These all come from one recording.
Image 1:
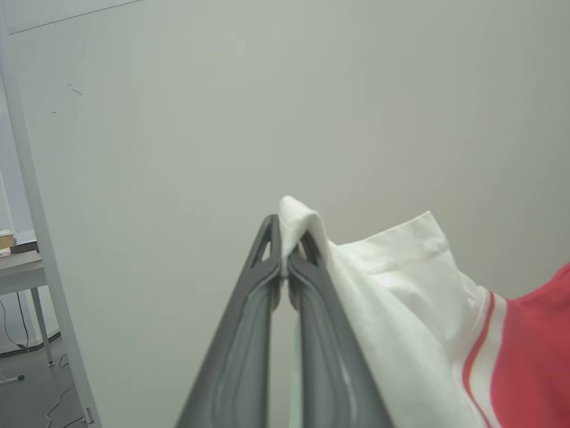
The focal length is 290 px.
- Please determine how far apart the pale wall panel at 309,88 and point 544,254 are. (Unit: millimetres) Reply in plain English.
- Roughly 580 millimeters.
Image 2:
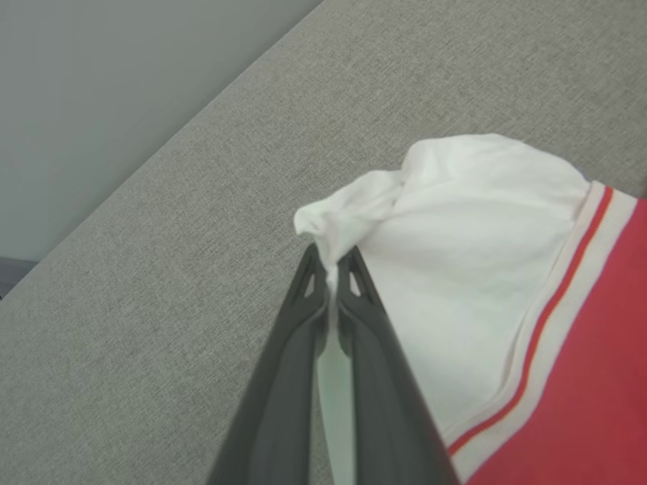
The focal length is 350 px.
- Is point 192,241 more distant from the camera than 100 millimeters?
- yes
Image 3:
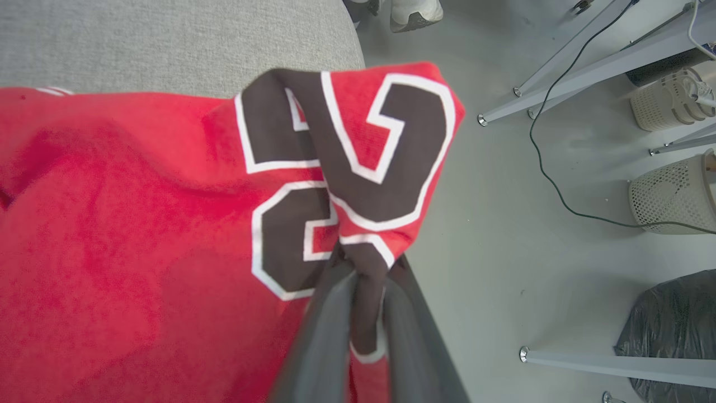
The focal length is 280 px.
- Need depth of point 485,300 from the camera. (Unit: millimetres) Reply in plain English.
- I'd estimate 748 millimeters.
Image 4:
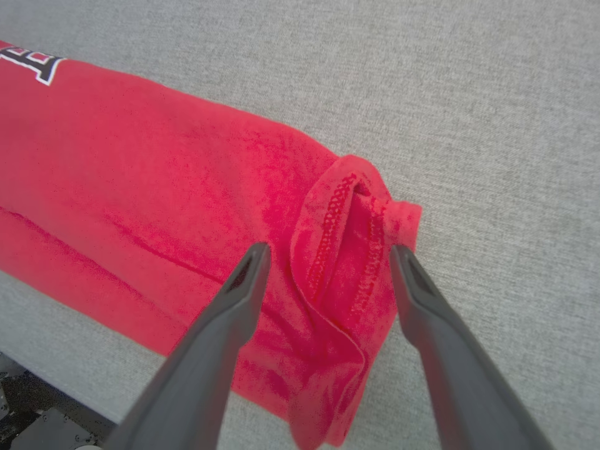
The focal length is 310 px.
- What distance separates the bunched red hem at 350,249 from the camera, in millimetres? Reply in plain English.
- Estimated at 120 millimeters.
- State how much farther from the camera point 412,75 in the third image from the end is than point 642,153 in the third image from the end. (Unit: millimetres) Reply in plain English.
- That's about 41 millimeters.
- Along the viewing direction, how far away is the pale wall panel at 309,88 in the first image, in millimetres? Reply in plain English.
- About 544 millimeters from the camera.
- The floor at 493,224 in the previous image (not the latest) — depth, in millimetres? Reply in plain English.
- Around 815 millimeters.
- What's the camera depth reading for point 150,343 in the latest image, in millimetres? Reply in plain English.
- It's 158 millimeters away.
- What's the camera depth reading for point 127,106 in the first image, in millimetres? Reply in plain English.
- It's roughly 529 millimeters from the lens.
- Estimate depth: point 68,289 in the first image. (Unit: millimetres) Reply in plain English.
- Looks like 558 millimeters.
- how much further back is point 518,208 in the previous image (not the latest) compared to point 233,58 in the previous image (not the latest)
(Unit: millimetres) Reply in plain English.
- Point 518,208 in the previous image (not the latest) sits 691 millimeters further back.
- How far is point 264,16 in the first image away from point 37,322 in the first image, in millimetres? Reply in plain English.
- About 2641 millimeters, straight-line.
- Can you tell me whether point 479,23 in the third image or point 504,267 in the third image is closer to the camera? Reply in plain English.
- Point 504,267 in the third image is closest.
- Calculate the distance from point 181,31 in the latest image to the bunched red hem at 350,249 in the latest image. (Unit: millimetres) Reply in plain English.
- Approximately 177 millimeters.
